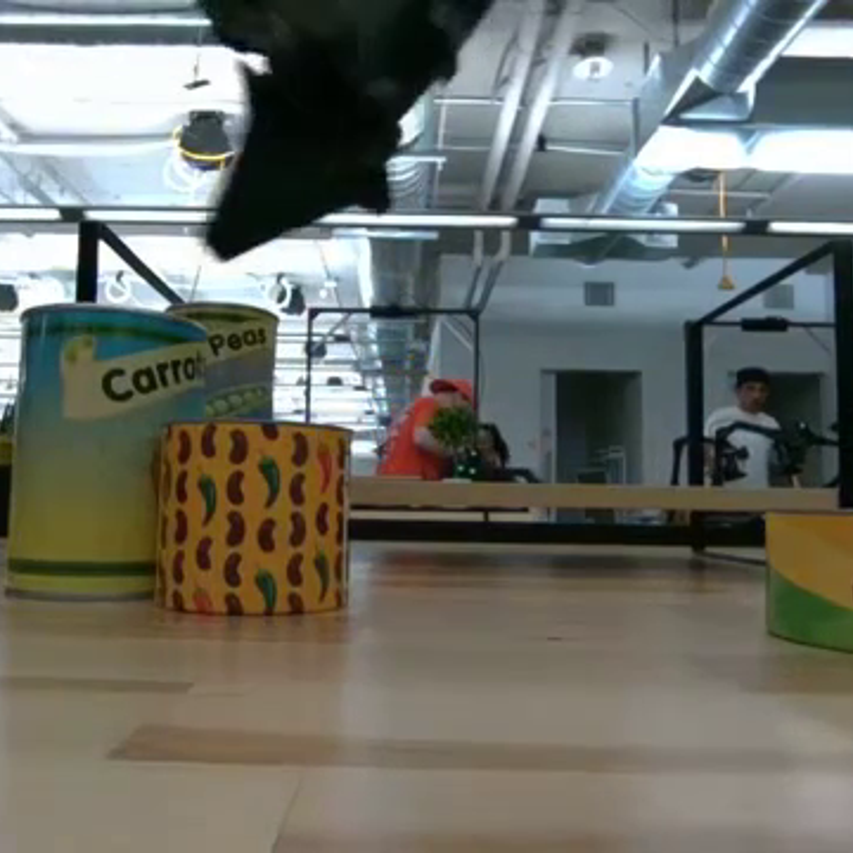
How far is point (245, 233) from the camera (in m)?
0.34
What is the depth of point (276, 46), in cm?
37.2
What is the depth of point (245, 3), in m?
0.29
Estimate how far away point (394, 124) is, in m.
0.35
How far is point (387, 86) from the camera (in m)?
0.33
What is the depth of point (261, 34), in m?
0.36
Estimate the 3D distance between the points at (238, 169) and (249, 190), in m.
0.01
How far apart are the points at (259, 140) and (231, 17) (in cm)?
7.3
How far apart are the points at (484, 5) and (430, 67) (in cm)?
3.9
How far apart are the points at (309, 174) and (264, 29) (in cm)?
8.8
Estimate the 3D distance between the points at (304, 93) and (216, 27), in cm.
9.6
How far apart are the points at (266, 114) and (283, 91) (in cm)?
2.0
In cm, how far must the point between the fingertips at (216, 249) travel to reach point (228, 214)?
2.1
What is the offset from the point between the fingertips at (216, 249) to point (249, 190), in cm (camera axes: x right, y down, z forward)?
1.9, -2.1, -1.9
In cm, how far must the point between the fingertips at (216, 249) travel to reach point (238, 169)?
3.9
